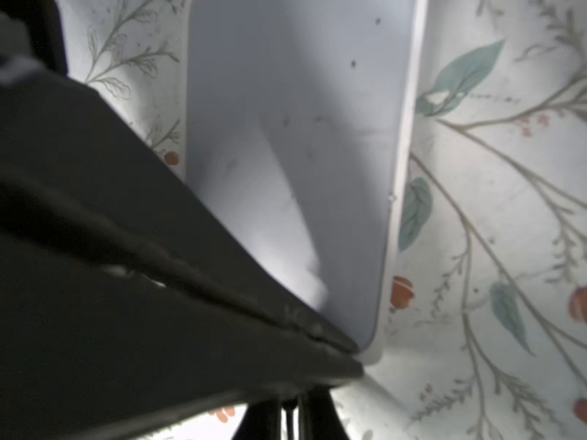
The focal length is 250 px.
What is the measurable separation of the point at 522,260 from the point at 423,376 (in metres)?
0.05

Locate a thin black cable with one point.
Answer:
(289, 419)

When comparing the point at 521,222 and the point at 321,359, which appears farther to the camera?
the point at 521,222

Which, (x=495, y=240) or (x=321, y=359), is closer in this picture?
(x=321, y=359)

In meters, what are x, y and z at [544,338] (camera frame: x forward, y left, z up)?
(0.077, -0.077, -0.034)

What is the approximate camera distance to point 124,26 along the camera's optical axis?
108mm

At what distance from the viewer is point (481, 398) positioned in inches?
3.31

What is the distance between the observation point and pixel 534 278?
0.08 meters

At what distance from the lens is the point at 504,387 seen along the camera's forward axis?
0.269 ft

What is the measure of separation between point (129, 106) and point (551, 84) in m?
0.15

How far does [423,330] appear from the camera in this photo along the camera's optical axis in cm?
8.7

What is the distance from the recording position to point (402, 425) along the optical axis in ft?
0.30

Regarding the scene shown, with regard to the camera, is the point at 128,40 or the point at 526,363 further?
the point at 128,40

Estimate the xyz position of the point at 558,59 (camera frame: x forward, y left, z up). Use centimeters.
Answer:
(6.9, -7.4, 4.2)

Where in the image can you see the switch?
(295, 133)

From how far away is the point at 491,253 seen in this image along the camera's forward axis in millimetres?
79

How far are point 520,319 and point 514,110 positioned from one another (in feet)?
0.20

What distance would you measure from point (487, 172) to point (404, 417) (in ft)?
0.28

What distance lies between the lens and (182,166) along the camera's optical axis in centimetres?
10.7
